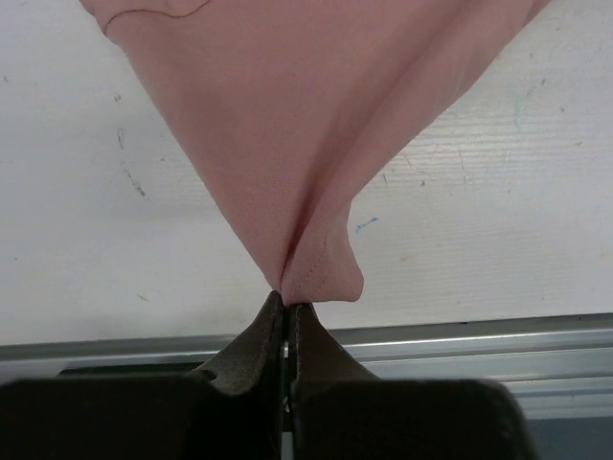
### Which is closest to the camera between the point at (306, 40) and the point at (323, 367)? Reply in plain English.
Comparing the point at (306, 40) and the point at (323, 367), the smaller distance from the camera belongs to the point at (323, 367).

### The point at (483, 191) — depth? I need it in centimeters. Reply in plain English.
The camera sees the point at (483, 191) at a depth of 22.6 cm.

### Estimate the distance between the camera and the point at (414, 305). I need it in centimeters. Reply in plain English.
In this image, the depth of the point at (414, 305) is roughly 26.2 cm.

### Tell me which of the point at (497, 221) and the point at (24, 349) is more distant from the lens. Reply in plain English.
Seen from the camera, of the point at (497, 221) and the point at (24, 349) the further one is the point at (24, 349).

